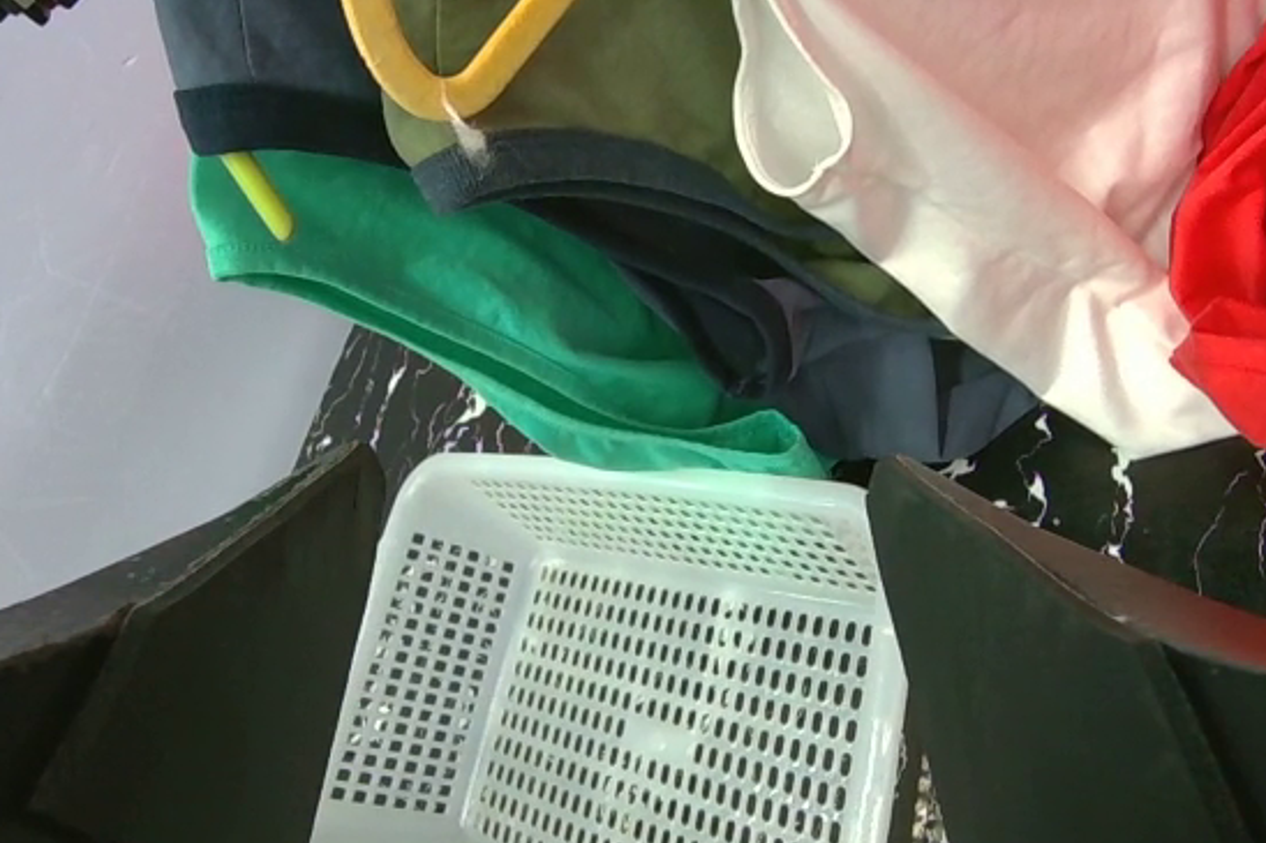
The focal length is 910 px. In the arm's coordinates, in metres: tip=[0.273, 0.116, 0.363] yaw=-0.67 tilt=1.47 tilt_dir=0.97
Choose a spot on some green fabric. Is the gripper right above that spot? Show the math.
Green fabric: at (486, 289)
Spot straight below the gripper: (1111, 751)
Gap right in the image: about -0.124 m
Gap up in the image: about 0.144 m
Image right, in the arm's axes = (cos(yaw), sin(yaw)) = (cos(-0.67), sin(-0.67)) = (0.784, -0.621)
Image up, in the arm's axes = (-sin(yaw), cos(yaw)) = (0.621, 0.784)
Move = gap right * image right + gap up * image up = -0.124 * (0.784, -0.621) + 0.144 * (0.621, 0.784) = (-0.008, 0.190) m
Target = tip + move = (0.273, 0.116) + (-0.008, 0.190) = (0.265, 0.306) m
Length of the move = sqrt((-0.008)^2 + 0.190^2) = 0.190 m
Lined up (within 0.02 m)? 0.190 >= 0.02, so no
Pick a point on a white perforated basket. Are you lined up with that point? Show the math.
White perforated basket: at (629, 677)
Spot straight below the gripper: (1111, 751)
Gap right in the image: about -0.253 m
Gap up in the image: about 0.069 m
Image right, in the arm's axes = (cos(yaw), sin(yaw)) = (cos(-0.67), sin(-0.67)) = (0.784, -0.621)
Image up, in the arm's axes = (-sin(yaw), cos(yaw)) = (0.621, 0.784)
Move = gap right * image right + gap up * image up = -0.253 * (0.784, -0.621) + 0.069 * (0.621, 0.784) = (-0.156, 0.211) m
Target = tip + move = (0.273, 0.116) + (-0.156, 0.211) = (0.117, 0.327) m
Length of the move = sqrt((-0.156)^2 + 0.211^2) = 0.262 m
Lined up (within 0.02 m)? 0.262 >= 0.02, so no
